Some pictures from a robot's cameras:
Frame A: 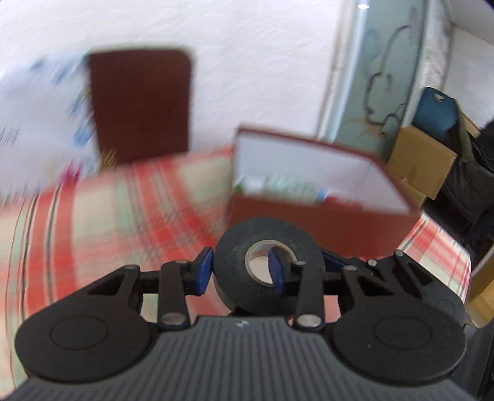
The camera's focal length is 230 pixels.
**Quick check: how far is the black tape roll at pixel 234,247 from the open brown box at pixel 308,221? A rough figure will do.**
14 centimeters

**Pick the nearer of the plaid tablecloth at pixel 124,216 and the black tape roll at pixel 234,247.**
the black tape roll

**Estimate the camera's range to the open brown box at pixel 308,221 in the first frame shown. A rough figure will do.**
25 centimeters

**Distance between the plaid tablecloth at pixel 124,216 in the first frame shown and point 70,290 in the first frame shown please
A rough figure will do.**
14 centimeters

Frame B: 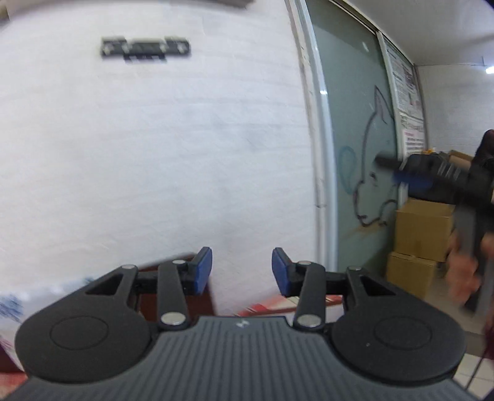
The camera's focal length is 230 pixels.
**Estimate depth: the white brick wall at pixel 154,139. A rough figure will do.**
52 centimeters

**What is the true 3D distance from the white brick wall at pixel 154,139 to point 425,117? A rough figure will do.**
244 centimeters

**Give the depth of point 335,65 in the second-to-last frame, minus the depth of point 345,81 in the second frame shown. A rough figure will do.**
-28 centimeters

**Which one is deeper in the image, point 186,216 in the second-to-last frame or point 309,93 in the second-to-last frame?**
point 309,93 in the second-to-last frame

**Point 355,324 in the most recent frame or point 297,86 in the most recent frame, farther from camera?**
point 297,86 in the most recent frame

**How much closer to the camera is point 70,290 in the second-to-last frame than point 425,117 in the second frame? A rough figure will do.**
144 centimeters

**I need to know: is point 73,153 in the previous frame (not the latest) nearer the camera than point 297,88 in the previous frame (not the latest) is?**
yes

